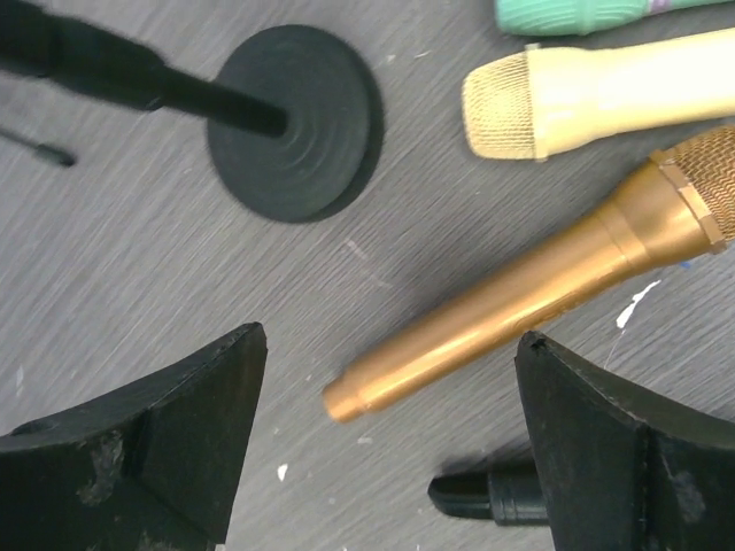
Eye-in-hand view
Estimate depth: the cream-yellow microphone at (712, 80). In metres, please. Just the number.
0.185
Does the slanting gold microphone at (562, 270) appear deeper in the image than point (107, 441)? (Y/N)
Y.
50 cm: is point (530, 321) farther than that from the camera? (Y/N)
N.
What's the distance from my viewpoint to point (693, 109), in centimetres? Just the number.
19.2
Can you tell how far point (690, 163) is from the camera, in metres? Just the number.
0.182
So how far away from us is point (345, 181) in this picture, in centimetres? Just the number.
26.8
